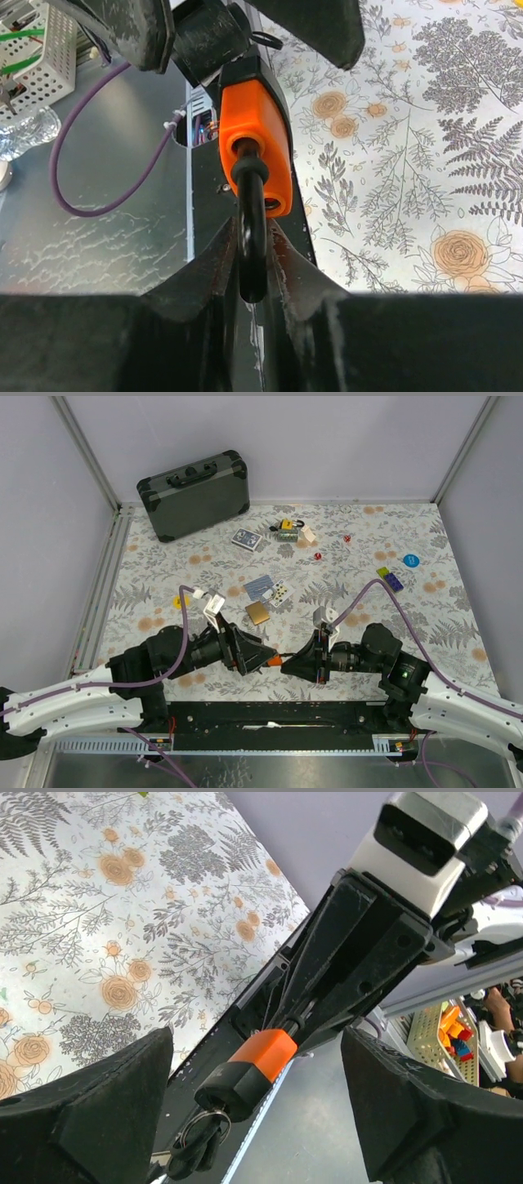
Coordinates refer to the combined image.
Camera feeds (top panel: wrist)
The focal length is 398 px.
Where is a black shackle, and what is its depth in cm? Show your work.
Location: (252, 198)
Edges: (250, 147), (250, 303)
Span in the image = 303 - 147 = 156 px
Real span ≈ 4.4 cm
Depth = focal length · real span / span in the image = 398 · 4.4 / 156 = 11.2 cm
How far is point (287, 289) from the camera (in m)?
0.08
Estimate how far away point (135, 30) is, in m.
0.10
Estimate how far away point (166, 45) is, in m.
0.10
